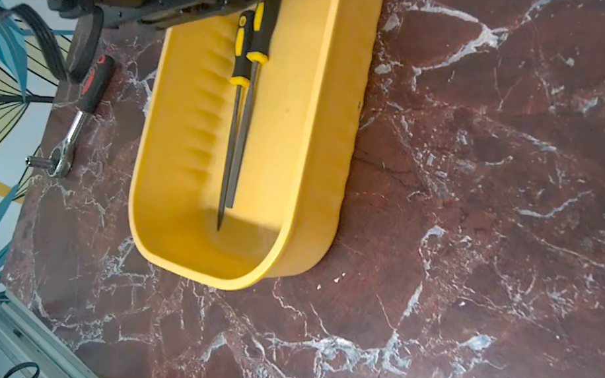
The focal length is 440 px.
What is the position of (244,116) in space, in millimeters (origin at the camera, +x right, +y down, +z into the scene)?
(-45, -56, 381)

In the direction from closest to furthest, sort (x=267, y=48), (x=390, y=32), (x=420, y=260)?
1. (x=420, y=260)
2. (x=390, y=32)
3. (x=267, y=48)

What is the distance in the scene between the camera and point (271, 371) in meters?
0.33

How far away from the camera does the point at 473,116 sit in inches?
10.28

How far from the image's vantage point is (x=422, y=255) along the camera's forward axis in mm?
266

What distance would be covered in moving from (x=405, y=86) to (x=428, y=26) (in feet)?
0.13

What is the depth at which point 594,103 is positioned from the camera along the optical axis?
219 millimetres

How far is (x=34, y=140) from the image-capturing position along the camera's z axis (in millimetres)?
694

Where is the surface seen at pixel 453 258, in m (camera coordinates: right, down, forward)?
(0.090, 0.038, 0.253)

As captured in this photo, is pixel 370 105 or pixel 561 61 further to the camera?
pixel 370 105

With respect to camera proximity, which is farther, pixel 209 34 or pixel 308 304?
pixel 209 34

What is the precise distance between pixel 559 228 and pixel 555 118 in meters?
0.06

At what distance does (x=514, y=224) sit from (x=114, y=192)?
16.21 inches

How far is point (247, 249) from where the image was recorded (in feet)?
1.16

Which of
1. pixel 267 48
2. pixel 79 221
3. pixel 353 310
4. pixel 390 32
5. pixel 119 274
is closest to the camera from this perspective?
pixel 353 310

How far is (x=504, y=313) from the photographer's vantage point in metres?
0.23

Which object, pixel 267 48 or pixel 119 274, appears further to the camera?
pixel 119 274

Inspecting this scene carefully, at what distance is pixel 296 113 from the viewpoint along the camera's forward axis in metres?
0.35

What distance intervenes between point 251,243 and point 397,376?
0.489ft

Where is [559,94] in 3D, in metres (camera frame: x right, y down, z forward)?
(0.144, -0.049, 0.231)

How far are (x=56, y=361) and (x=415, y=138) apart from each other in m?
0.45

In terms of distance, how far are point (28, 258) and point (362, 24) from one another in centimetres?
52.0

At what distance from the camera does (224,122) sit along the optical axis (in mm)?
397
